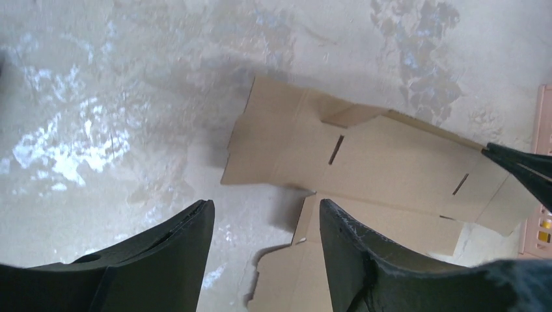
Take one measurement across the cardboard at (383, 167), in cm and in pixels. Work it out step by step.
True span ≈ 10.2 cm
Edges: (377, 205), (394, 111)
Span in pixels = sqrt((394 - 377)^2 + (205 - 111)^2) = 96 px
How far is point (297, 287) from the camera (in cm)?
28.2
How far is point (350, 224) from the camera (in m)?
0.104
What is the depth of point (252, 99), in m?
0.236
